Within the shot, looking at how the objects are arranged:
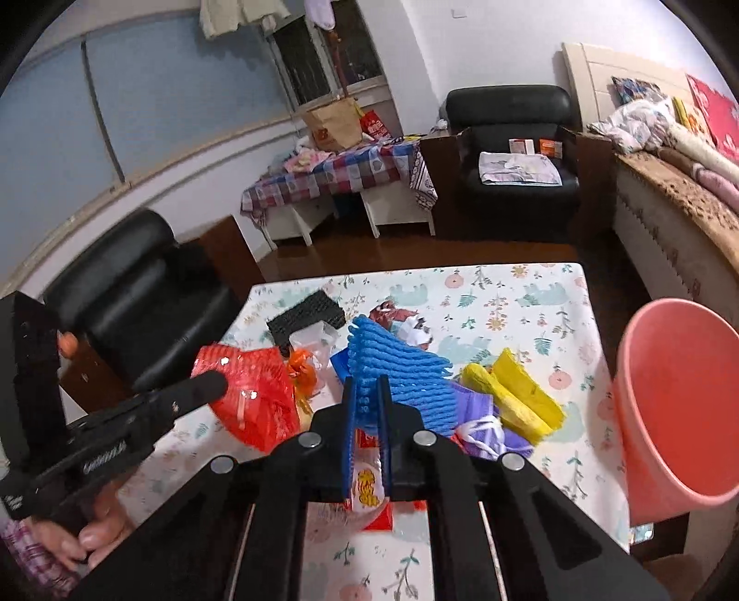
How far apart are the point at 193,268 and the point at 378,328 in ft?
3.653

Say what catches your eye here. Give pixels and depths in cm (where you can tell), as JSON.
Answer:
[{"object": "pink bucket", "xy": [669, 407]}, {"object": "red-and-white packet", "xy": [369, 490], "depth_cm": 15.4}, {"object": "purple bag", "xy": [485, 416], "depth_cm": 18.5}, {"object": "blue foam net", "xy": [402, 370]}, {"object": "red plastic bag", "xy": [254, 402], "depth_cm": 16.5}, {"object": "black armchair", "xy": [138, 296], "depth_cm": 99.6}]

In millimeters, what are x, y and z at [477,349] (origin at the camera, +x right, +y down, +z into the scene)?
(109, 35, 268)

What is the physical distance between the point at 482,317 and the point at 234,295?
37.19 inches

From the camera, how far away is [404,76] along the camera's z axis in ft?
4.392

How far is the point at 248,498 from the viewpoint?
6.2cm

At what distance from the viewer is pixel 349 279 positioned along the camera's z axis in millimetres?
411

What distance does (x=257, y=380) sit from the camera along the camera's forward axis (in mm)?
174

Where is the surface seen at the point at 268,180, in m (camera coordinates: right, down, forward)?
(-0.662, -0.886, 1.667)

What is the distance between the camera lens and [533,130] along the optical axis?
3.686 feet

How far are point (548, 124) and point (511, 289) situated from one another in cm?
153.9

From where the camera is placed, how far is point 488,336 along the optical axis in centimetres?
27.4

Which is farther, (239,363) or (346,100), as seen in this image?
(346,100)

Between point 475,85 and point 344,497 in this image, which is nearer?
point 344,497

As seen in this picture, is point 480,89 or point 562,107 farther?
point 480,89

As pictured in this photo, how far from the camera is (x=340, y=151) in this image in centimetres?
155.3

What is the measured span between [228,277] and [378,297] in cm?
82.0

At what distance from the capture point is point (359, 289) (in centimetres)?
39.6
